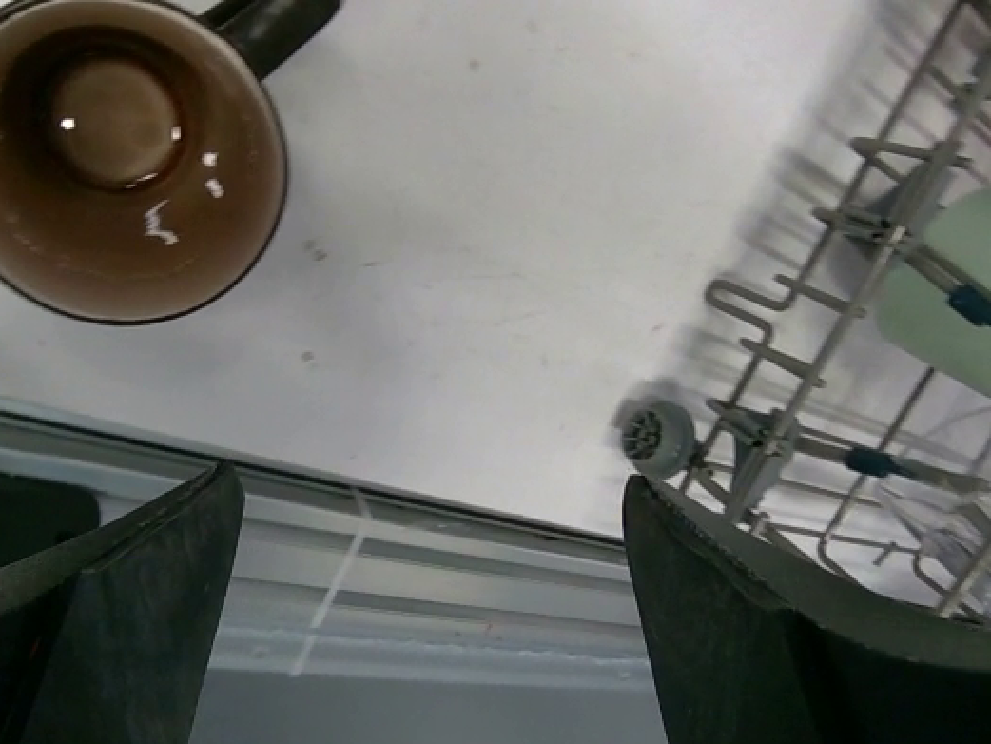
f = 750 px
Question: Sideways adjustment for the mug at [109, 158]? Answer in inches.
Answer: 3.9 in left

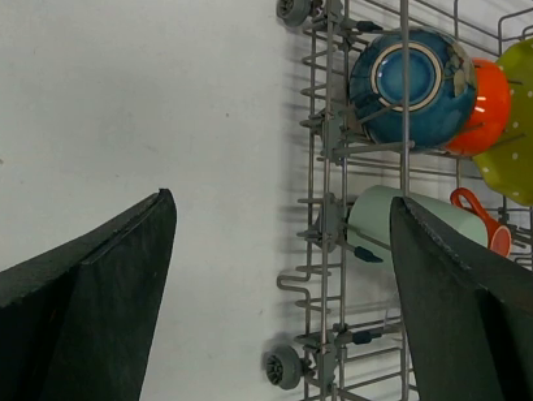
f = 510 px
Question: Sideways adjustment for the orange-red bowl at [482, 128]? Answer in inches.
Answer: 7.4 in right

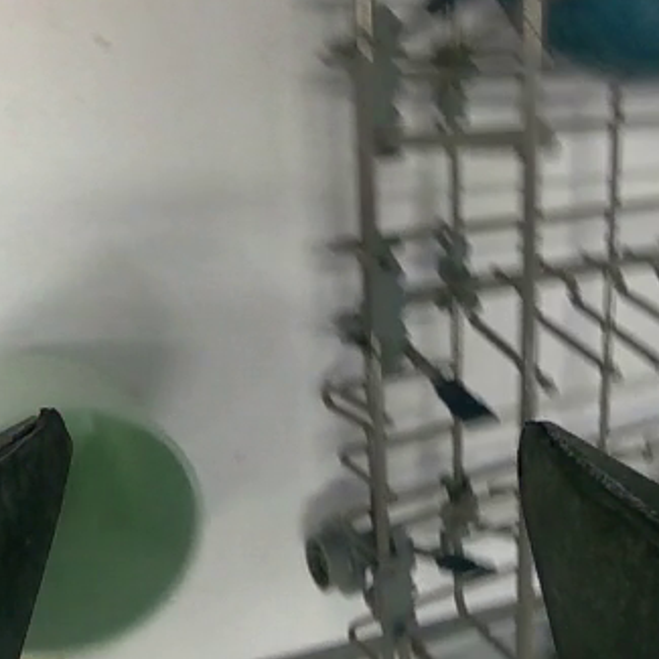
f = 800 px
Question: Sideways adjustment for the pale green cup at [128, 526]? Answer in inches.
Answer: 2.3 in left

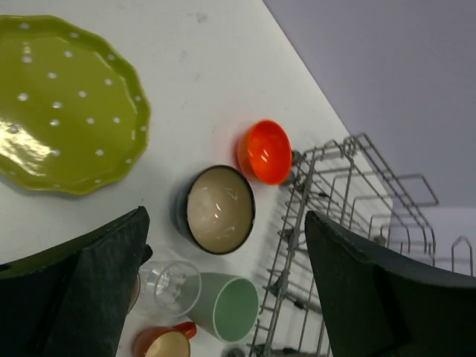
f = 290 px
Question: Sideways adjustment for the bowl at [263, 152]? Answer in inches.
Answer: 2.0 in right

